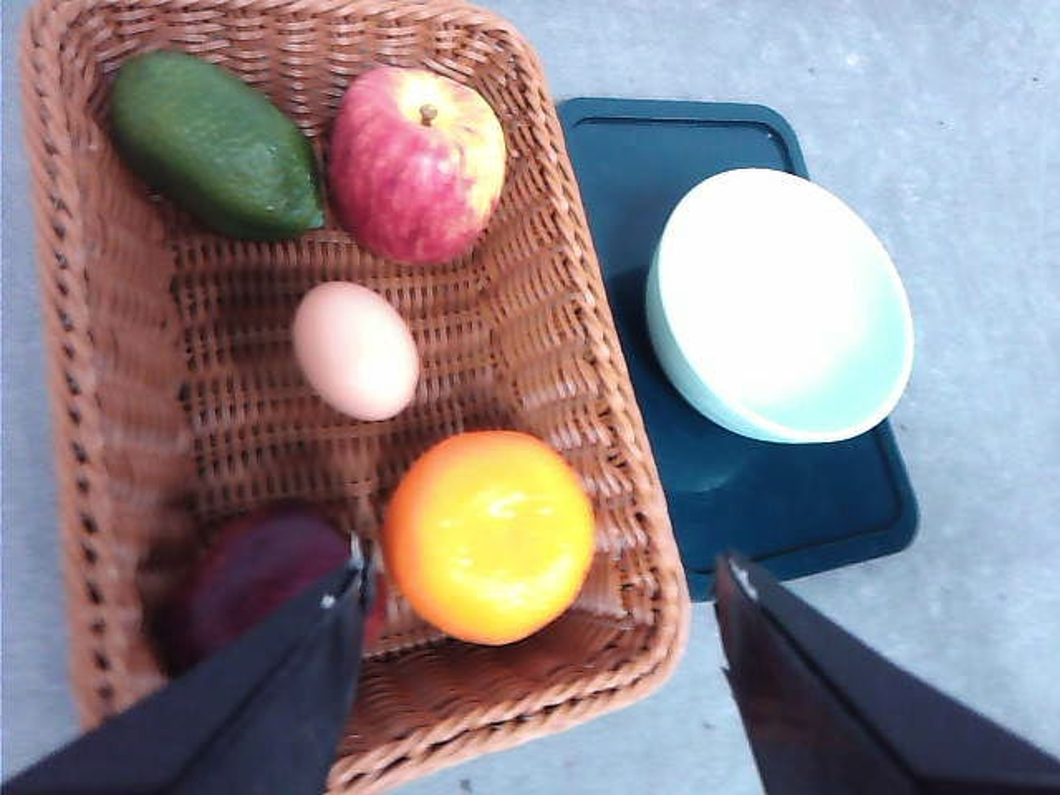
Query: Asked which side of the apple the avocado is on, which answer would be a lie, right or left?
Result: Right.
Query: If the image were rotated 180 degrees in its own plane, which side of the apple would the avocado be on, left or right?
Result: Right.
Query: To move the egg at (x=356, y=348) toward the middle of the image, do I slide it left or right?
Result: Right.
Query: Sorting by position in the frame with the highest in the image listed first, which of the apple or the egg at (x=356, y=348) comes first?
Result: The apple.
